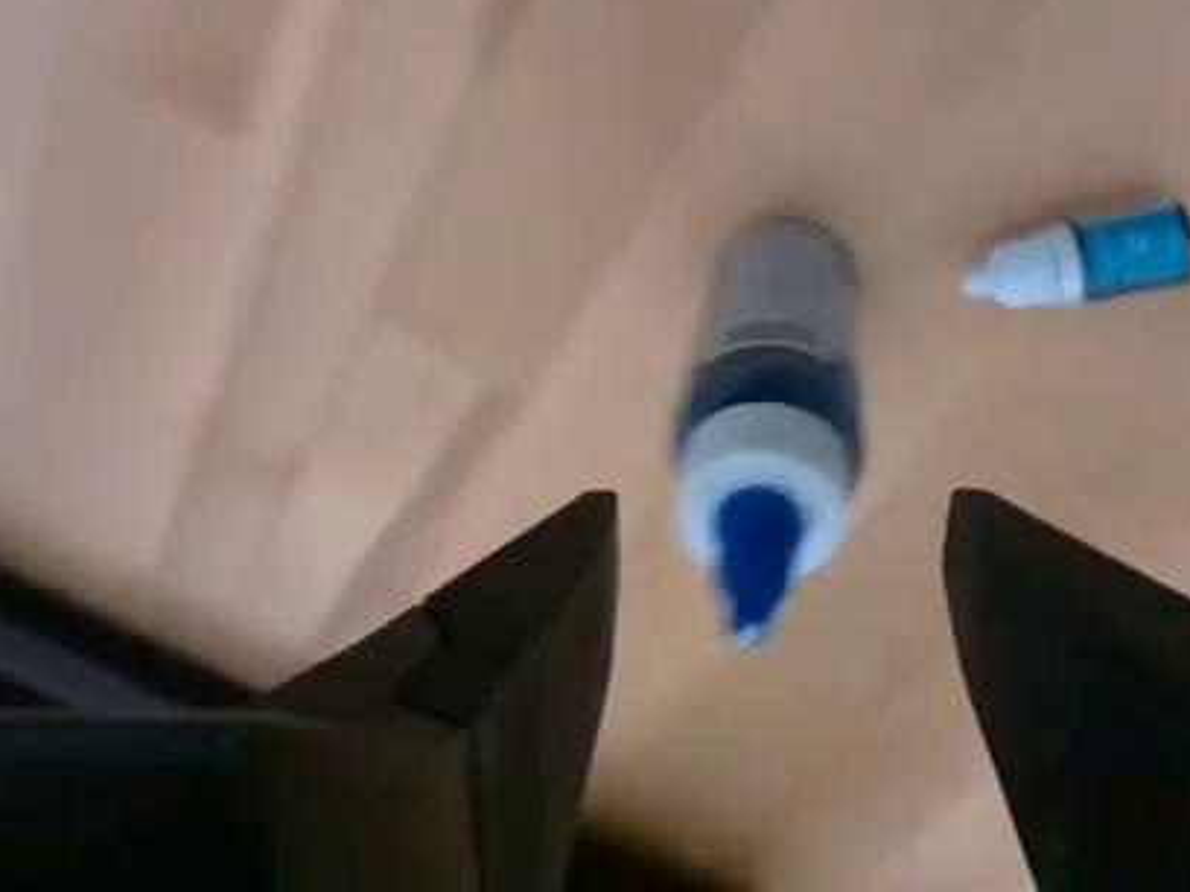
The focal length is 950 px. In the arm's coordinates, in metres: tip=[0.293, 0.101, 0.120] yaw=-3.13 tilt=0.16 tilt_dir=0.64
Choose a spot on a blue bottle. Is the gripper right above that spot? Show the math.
Blue bottle: pixel (768, 412)
Going straight down, the gripper lands at: (803, 350)
Offset right in the picture: about -0.005 m
Offset up in the picture: about -0.004 m
Picture right, in the arm's axes = (cos(yaw), sin(yaw)) = (cos(-3.13), sin(-3.13)) = (-1.000, -0.012)
Picture up, in the arm's axes = (-sin(yaw), cos(yaw)) = (0.012, -1.000)
Move = offset right * picture right + offset up * picture up = -0.005 * (-1.000, -0.012) + (-0.004) * (0.012, -1.000) = (0.005, 0.004) m
Goal = tip + move = (0.293, 0.101) + (0.005, 0.004) = (0.298, 0.105) m
Length of the move = sqrt(0.005^2 + 0.004^2) = 0.006 m
Lined up (within 0.02 m)? 0.006 < 0.02, so yes
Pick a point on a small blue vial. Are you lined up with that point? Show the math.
Small blue vial: pixel (1092, 257)
Going straight down, the gripper lands at: (803, 350)
Offset right in the picture: about 0.061 m
Offset up in the picture: about -0.001 m
Picture right, in the arm's axes = (cos(yaw), sin(yaw)) = (cos(-3.13), sin(-3.13)) = (-1.000, -0.012)
Picture up, in the arm's axes = (-sin(yaw), cos(yaw)) = (0.012, -1.000)
Move = offset right * picture right + offset up * picture up = 0.061 * (-1.000, -0.012) + (-0.001) * (0.012, -1.000) = (-0.061, 0.000) m
Goal = tip + move = (0.293, 0.101) + (-0.061, 0.000) = (0.232, 0.101) m
Length of the move = sqrt((-0.061)^2 + 0.000^2) = 0.061 m
Lined up (within 0.02 m)? 0.061 >= 0.02, so no
